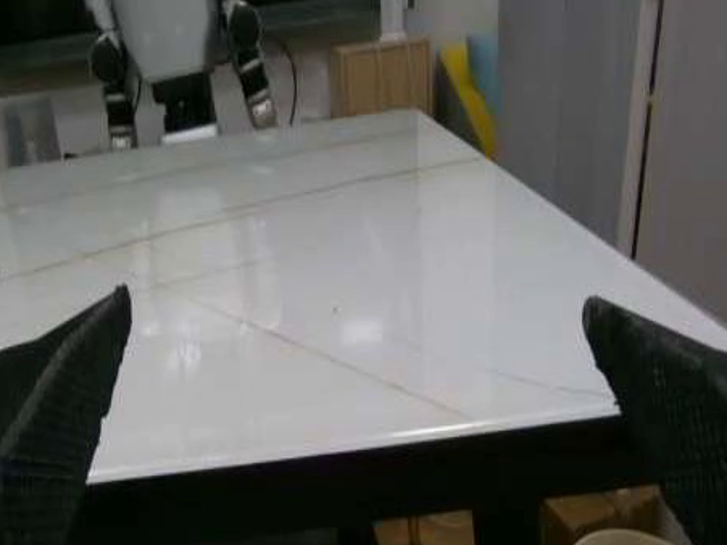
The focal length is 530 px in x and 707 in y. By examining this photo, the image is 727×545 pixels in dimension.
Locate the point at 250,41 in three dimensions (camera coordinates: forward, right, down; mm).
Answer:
(1046, -229, -350)

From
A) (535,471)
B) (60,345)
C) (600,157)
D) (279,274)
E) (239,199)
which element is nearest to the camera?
(60,345)

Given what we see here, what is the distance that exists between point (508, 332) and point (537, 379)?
3.8cm

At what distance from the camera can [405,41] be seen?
7.319ft

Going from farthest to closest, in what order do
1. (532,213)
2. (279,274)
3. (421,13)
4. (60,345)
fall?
(421,13)
(532,213)
(279,274)
(60,345)

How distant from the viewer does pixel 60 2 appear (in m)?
2.128

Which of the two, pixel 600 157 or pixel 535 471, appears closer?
pixel 535 471

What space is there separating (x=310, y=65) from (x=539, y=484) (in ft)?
7.621

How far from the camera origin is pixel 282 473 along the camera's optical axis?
0.791 feet

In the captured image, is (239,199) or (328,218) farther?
(239,199)

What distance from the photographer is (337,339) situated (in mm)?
303

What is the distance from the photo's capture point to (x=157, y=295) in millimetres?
374

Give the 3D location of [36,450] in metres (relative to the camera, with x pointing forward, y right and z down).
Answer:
(0.075, -0.051, 0.021)

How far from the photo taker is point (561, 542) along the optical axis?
40.75 inches

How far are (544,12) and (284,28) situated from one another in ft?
4.137

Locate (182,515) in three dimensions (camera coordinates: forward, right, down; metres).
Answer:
(0.247, -0.090, 0.091)

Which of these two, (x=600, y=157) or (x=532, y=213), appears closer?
(x=532, y=213)

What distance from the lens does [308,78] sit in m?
2.440

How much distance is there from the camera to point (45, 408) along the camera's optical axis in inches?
3.06

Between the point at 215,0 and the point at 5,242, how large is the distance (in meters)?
0.615

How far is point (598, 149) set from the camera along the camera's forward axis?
1.172 meters

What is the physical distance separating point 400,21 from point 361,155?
5.670 feet

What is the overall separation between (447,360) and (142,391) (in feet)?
0.541
